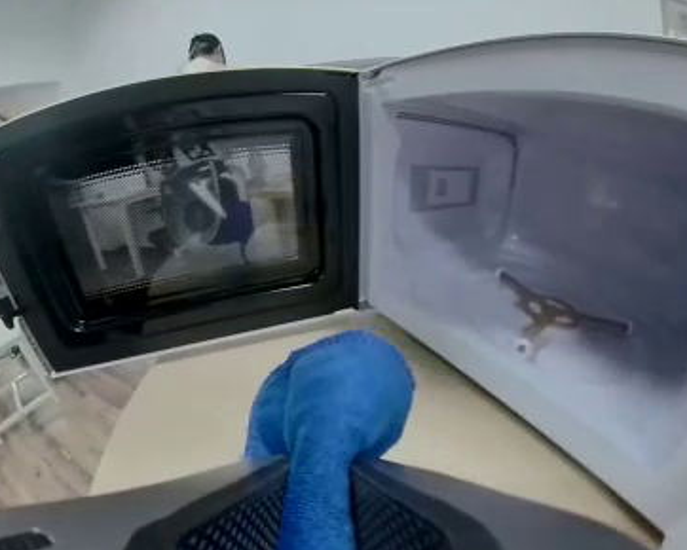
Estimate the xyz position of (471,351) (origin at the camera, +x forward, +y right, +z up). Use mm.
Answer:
(218, 105, -60)

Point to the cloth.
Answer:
(323,418)

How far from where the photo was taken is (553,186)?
34.9 cm

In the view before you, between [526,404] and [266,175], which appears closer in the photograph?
[526,404]

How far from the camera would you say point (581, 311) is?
0.260 meters

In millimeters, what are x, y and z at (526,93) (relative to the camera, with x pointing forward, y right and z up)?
(138, 103, 104)

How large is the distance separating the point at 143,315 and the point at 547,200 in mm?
513

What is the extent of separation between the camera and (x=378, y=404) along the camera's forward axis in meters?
0.102

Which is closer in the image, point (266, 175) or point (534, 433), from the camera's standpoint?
point (534, 433)

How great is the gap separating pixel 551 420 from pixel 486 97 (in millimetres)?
217

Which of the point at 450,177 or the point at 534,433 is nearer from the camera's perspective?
the point at 534,433

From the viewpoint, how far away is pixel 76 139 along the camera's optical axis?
0.527 ft

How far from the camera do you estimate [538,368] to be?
192mm

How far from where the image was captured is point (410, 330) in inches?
10.85

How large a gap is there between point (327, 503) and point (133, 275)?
25.5cm

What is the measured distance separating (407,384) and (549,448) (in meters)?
0.162

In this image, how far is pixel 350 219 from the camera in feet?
0.914

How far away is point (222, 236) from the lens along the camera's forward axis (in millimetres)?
252
